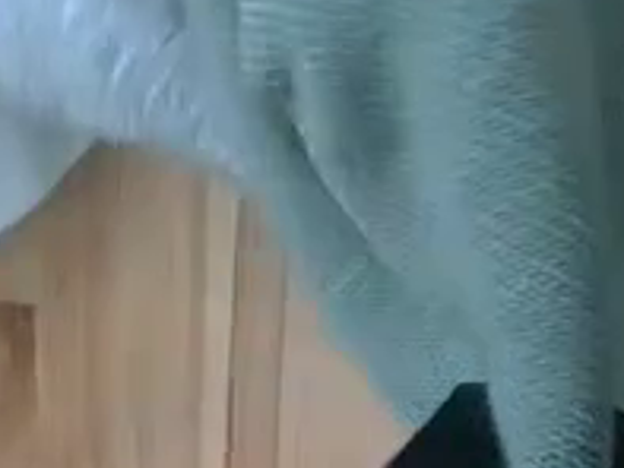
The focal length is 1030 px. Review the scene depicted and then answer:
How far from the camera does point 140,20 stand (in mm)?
168

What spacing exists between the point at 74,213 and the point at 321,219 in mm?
118

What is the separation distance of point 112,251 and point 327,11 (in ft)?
0.449

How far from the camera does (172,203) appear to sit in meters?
0.234

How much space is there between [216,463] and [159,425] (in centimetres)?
1.7

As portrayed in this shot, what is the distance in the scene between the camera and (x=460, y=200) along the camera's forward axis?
9.4cm

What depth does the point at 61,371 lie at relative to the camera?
9.79 inches

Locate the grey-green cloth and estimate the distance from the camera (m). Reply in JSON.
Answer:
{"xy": [451, 105], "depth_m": 0.098}

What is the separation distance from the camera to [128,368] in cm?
24.8

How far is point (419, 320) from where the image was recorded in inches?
4.80

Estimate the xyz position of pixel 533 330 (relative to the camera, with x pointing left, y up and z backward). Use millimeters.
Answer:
(-19, -8, -86)

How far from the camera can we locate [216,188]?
23.2cm

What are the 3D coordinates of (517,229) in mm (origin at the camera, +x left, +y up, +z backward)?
(-19, 0, -90)

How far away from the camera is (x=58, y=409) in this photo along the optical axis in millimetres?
252
